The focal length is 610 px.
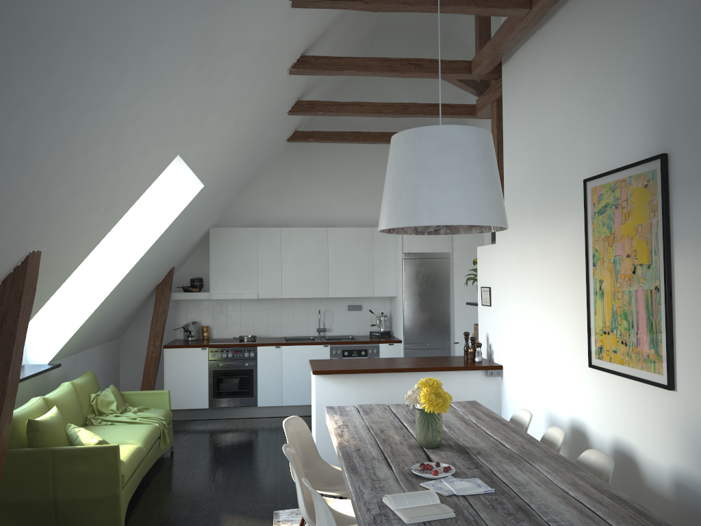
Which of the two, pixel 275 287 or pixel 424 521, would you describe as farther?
pixel 275 287

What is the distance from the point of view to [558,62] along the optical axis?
4.25m

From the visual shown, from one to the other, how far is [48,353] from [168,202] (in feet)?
5.74

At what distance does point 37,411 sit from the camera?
14.4ft

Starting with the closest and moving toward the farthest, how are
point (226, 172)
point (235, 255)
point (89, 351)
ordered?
point (226, 172) → point (89, 351) → point (235, 255)

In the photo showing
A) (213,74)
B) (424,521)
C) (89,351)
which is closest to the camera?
(424,521)

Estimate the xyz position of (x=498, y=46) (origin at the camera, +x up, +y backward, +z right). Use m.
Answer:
(1.68, -4.72, 1.15)

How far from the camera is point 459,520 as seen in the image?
229cm

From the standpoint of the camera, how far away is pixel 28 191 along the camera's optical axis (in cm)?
274

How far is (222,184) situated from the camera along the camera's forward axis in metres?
6.39

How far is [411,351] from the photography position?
7.61 metres

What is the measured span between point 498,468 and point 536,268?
6.89ft

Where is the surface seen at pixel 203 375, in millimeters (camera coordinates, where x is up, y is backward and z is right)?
(-1363, -7350, -1778)

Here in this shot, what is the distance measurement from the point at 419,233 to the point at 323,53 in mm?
3085

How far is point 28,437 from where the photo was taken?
13.2 ft

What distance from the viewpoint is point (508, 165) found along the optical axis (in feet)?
17.0

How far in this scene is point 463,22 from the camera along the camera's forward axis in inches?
282

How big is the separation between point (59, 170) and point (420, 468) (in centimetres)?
220

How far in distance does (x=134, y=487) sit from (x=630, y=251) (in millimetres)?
3846

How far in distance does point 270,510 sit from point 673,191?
3409 millimetres

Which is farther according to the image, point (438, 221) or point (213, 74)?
point (213, 74)

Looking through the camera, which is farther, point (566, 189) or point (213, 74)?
point (566, 189)

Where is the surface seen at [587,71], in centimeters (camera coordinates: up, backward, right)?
(121, -384, 150)
